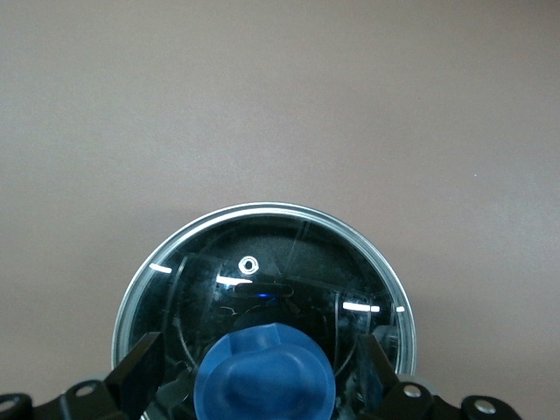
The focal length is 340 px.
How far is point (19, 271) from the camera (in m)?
0.27
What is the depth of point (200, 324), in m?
0.20
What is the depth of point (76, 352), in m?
0.27
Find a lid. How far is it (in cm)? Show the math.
Location: (248, 266)
Edge pixels: (119, 311), (410, 311)
Apparent size = 410 - 119 = 291 px
Actual size ≈ 16.8 cm
Distance = focal length × actual size / apparent size = 340 × 16.8 / 291 = 19.6 cm
